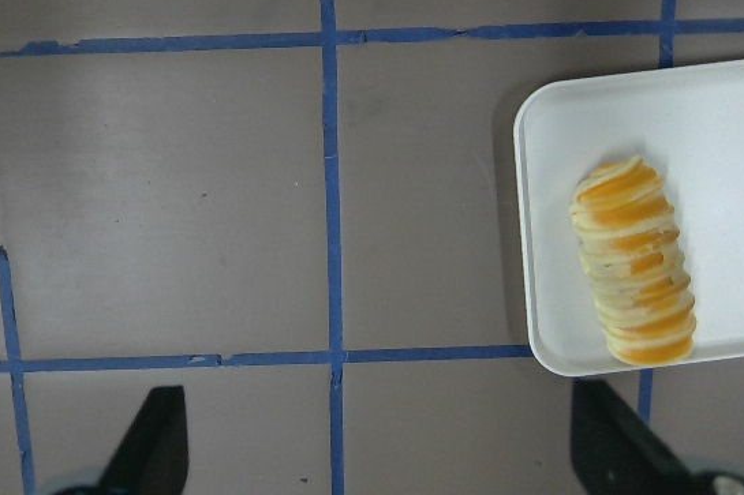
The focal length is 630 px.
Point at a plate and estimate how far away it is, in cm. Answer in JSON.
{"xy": [690, 119], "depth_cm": 45.1}
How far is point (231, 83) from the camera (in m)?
0.448
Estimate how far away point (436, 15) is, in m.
0.440
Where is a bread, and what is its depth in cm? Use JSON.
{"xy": [623, 222], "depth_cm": 42.3}
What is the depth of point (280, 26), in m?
0.441
